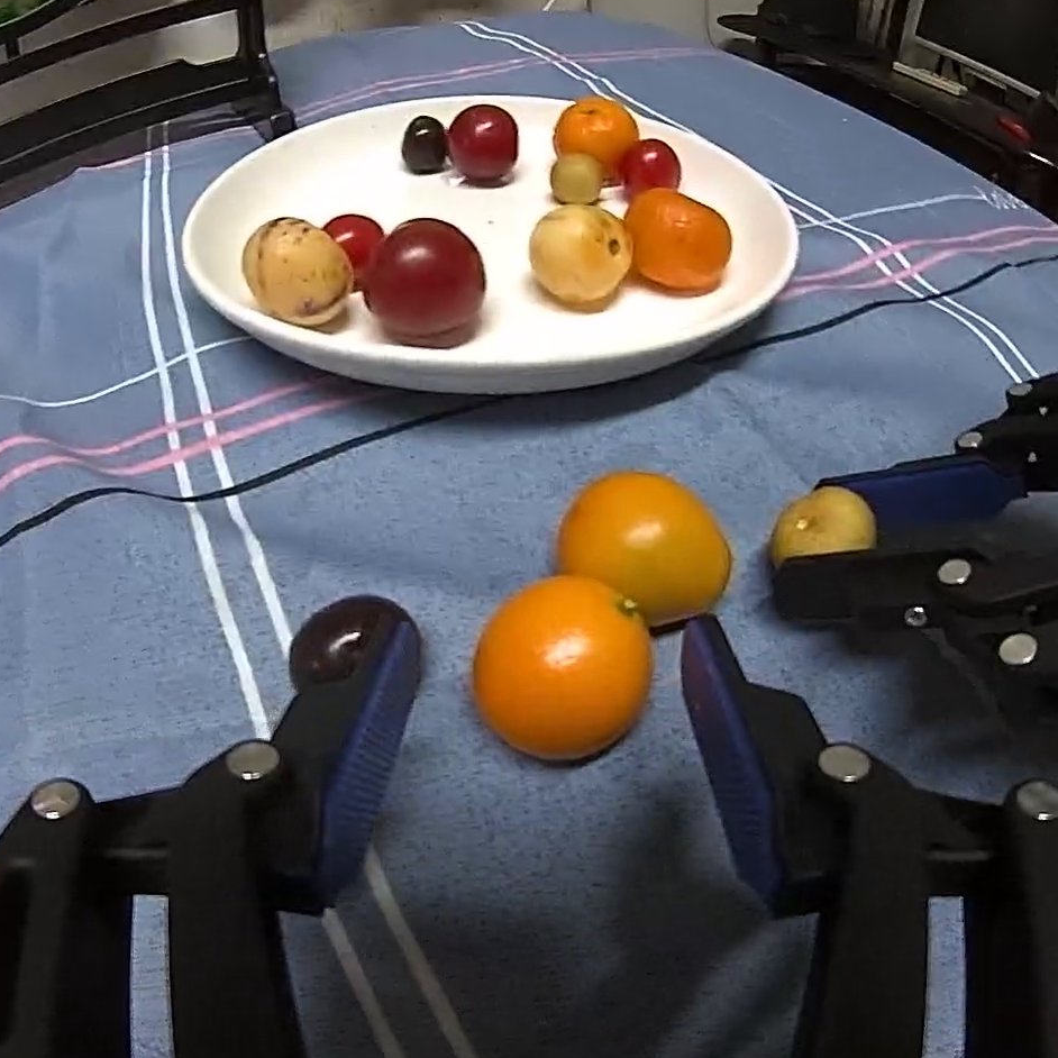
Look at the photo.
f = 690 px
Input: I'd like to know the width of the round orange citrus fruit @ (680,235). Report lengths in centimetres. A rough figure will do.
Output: 4 cm
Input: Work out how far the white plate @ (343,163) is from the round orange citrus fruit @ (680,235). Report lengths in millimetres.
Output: 189 mm
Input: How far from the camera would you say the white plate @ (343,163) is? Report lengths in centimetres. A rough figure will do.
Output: 33 cm
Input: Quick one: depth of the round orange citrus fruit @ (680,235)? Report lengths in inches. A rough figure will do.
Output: 10 in
